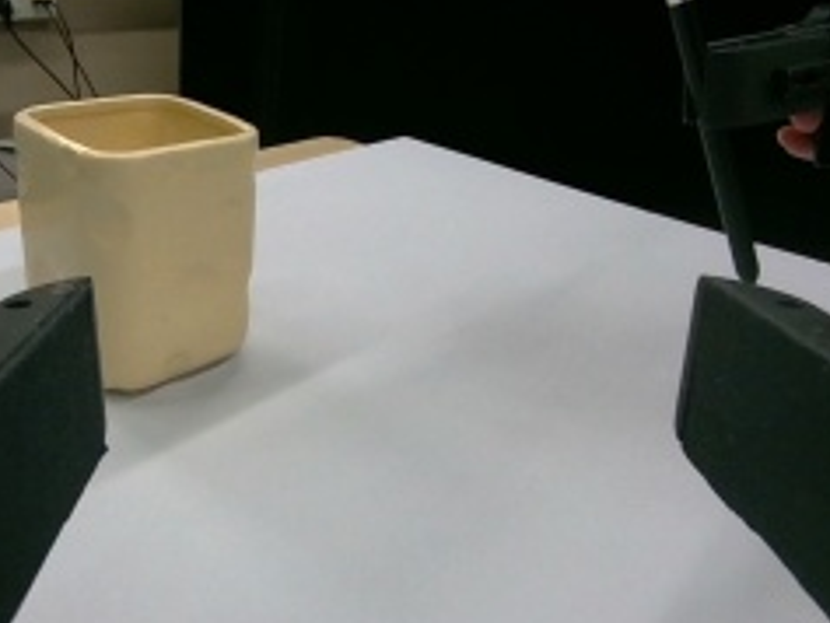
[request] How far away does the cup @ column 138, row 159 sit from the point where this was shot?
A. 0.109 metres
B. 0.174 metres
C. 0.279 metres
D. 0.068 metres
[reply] C
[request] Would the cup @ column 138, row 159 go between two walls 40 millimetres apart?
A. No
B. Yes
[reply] A
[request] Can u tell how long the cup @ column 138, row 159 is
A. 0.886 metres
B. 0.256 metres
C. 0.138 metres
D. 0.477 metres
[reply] C
